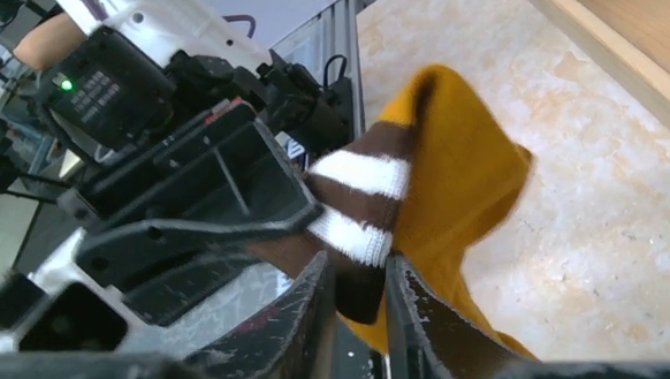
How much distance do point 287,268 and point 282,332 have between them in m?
0.096

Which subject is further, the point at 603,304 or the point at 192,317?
the point at 192,317

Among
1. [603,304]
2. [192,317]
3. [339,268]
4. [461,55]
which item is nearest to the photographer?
[339,268]

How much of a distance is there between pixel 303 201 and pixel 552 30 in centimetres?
44.3

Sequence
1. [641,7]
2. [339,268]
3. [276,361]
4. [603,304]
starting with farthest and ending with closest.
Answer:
[641,7] > [603,304] > [339,268] > [276,361]

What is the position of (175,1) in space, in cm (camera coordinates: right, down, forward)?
(-14.2, -16.9, 45.9)

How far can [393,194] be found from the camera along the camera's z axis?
0.483 ft

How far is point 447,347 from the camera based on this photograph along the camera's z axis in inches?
3.09

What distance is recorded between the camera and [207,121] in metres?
0.232

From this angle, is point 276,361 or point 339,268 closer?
point 276,361

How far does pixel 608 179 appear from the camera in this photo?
38.8cm

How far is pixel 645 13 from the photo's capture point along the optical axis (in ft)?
1.415

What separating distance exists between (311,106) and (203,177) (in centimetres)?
38.3

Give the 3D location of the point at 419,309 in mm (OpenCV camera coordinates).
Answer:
(17, 23, 96)

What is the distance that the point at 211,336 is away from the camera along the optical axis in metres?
0.625

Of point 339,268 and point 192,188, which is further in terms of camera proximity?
point 192,188

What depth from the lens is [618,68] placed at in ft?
1.292

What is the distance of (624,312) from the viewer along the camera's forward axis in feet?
1.101

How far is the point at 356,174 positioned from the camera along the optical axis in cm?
16.0

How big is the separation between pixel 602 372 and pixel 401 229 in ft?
0.405

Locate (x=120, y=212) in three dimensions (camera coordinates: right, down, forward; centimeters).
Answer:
(-9.5, 1.0, 22.9)

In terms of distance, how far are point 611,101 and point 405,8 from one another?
0.367m

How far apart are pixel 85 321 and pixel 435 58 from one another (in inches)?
19.27
